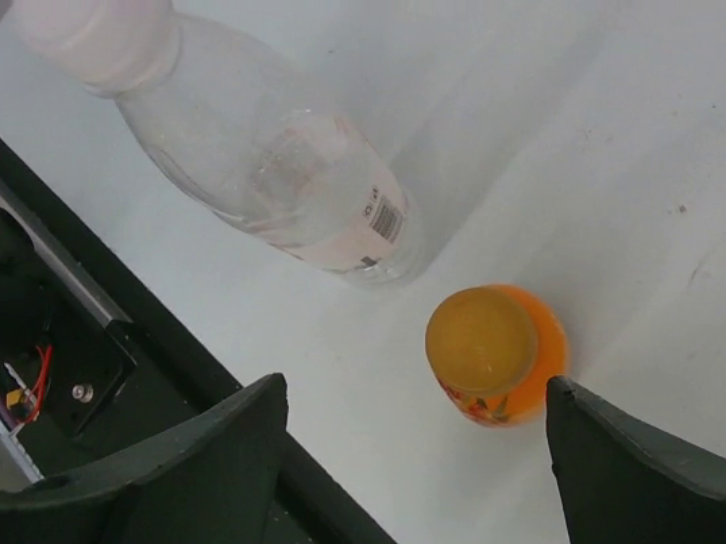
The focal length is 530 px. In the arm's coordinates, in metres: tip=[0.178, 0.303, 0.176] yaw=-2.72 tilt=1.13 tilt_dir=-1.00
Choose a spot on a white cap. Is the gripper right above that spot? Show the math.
White cap: at (111, 43)
Going straight down, the gripper lands at: (468, 404)
Gap right in the picture ≈ -0.059 m
Gap up in the picture ≈ 0.081 m
Picture right, in the arm's axes = (cos(yaw), sin(yaw)) = (cos(-2.72), sin(-2.72)) = (-0.912, -0.409)
Picture up, in the arm's axes = (-sin(yaw), cos(yaw)) = (0.409, -0.912)
Move = gap right * picture right + gap up * picture up = -0.059 * (-0.912, -0.409) + 0.081 * (0.409, -0.912) = (0.087, -0.050) m
New position = tip + move = (0.178, 0.303) + (0.087, -0.050) = (0.265, 0.253) m
Length of the move = sqrt(0.087^2 + (-0.050)^2) = 0.100 m
Lined up (within 0.02 m)? 0.100 >= 0.02, so no
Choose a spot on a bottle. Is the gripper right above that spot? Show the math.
Bottle: at (240, 131)
Going straight down, the gripper lands at: (468, 404)
Gap right in the picture ≈ -0.053 m
Gap up in the picture ≈ 0.083 m
Picture right, in the arm's axes = (cos(yaw), sin(yaw)) = (cos(-2.72), sin(-2.72)) = (-0.912, -0.409)
Picture up, in the arm's axes = (-sin(yaw), cos(yaw)) = (0.409, -0.912)
Move = gap right * picture right + gap up * picture up = -0.053 * (-0.912, -0.409) + 0.083 * (0.409, -0.912) = (0.082, -0.054) m
New position = tip + move = (0.178, 0.303) + (0.082, -0.054) = (0.260, 0.249) m
Length of the move = sqrt(0.082^2 + (-0.054)^2) = 0.098 m
Lined up (within 0.02 m)? 0.098 >= 0.02, so no
